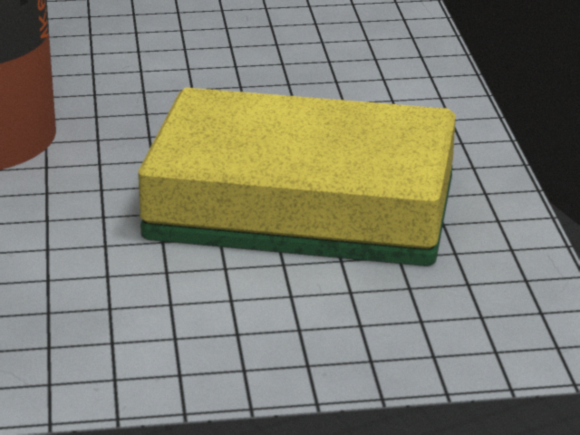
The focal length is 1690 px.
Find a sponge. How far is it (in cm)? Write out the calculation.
Pixel: (299, 176)
Edges: (143, 160), (448, 188)
Size in pixels = √((448 - 143)² + (188 - 160)²) = 306 px
Real size ≈ 9.9 cm
Depth = focal length · real size / size in pixels = 1690 · 9.9 / 306 = 54.7 cm
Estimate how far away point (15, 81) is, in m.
0.578
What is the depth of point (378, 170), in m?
0.535
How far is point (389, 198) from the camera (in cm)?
52.5
